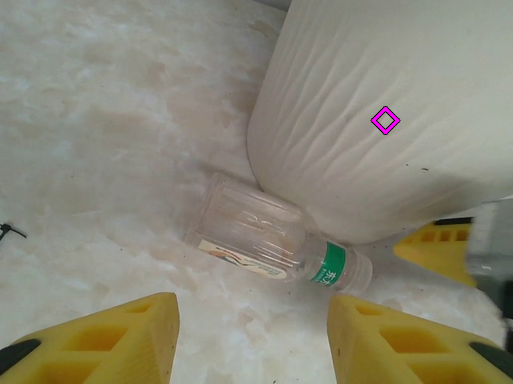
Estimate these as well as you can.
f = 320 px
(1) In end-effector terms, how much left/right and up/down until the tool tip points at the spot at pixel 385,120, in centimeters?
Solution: Roughly 7.3 centimeters to the right and 3.2 centimeters up.
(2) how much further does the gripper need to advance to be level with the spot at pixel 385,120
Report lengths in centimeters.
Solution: I'd say 10.7 centimeters.
